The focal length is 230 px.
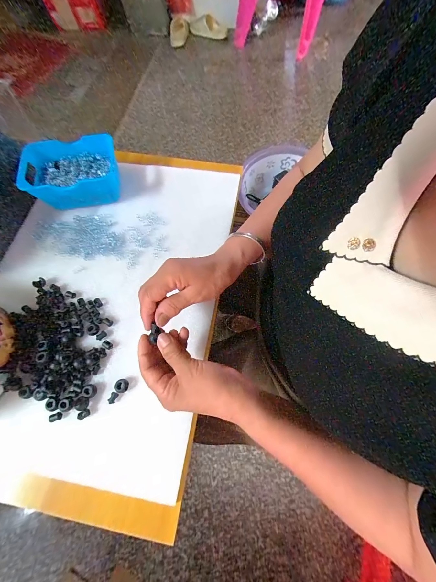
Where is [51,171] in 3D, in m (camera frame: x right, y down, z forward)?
(-0.289, -0.208, 0.406)

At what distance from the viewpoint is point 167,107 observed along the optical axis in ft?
3.542

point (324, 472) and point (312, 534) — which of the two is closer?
point (324, 472)

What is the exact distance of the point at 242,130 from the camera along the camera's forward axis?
3.774ft

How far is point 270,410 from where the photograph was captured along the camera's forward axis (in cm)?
23.3

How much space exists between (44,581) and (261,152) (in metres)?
1.406

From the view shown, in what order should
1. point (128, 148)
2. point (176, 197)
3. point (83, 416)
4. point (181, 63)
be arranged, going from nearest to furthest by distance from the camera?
point (83, 416)
point (176, 197)
point (128, 148)
point (181, 63)

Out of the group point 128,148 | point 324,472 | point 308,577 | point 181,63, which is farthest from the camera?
point 181,63

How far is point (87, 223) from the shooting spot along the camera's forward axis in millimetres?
414

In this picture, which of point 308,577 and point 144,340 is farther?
point 308,577

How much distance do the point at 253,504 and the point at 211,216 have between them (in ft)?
2.631

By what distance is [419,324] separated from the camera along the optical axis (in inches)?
5.31

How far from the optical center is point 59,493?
0.297m

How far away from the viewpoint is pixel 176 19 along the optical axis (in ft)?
3.996

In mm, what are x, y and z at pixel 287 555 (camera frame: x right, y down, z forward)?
(191, 726, 642)

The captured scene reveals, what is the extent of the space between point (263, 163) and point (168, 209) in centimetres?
47.4

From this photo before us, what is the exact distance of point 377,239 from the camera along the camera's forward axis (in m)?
0.163

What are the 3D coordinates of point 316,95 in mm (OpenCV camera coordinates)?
(511, -1013, 1214)

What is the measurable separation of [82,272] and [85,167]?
0.629ft

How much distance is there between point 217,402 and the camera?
0.236 metres

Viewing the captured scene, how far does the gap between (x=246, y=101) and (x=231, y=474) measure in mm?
1555

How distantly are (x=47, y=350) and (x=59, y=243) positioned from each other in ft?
0.609

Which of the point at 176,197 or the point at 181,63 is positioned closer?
the point at 176,197
